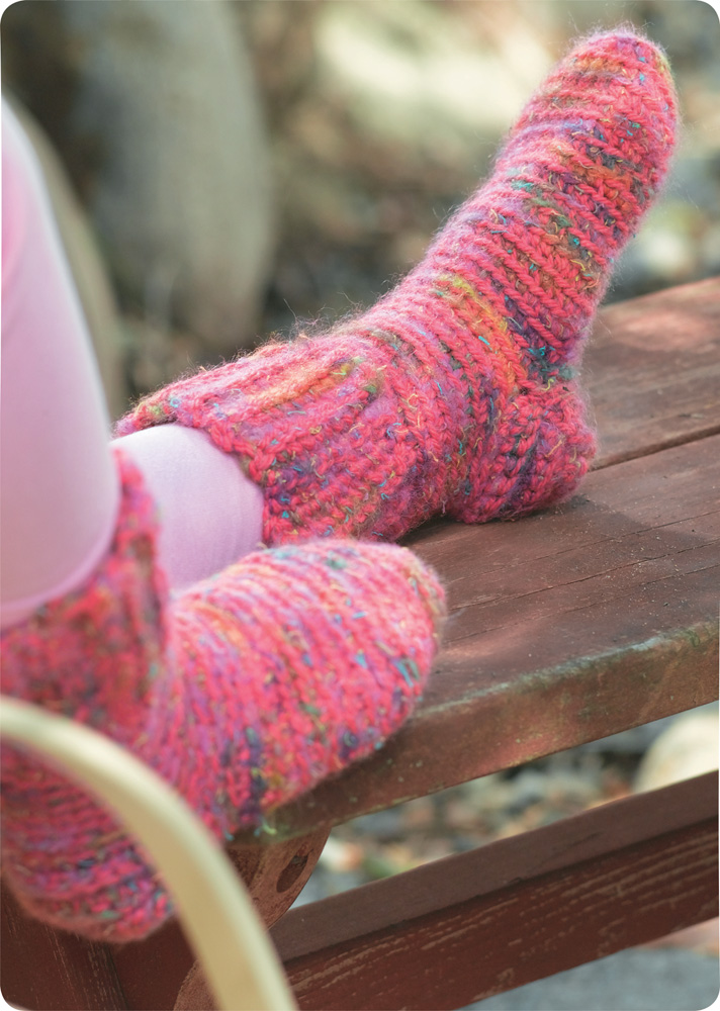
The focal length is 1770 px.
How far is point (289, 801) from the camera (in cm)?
59.2
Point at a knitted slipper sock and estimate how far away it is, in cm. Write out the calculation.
Pixel: (458, 331)
Endpoints: (268, 541), (672, 92)
Span in pixels = √((672 − 268)² + (541 − 92)²) = 604 px
True span ≈ 26.0 cm
Depth = focal length × true span ÷ span in pixels = 1770 × 26.0 ÷ 604 = 76.2 cm
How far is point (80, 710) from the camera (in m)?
0.533
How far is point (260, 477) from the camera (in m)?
0.691
